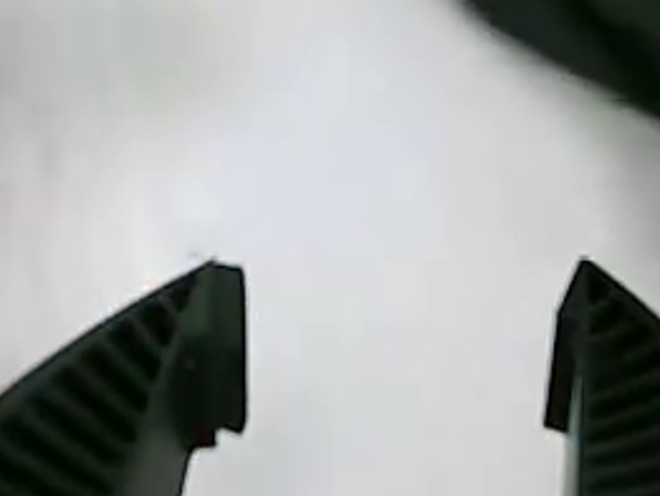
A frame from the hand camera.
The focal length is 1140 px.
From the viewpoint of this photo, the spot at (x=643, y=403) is 4.2 inches away.
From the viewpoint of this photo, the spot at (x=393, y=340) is 7.7 inches away.
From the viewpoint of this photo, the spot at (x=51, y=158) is 7.5 inches away.
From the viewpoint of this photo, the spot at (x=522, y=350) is 7.7 inches away.
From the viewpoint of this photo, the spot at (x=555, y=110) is 7.2 inches away.
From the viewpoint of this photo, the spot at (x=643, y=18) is 7.0 inches away.
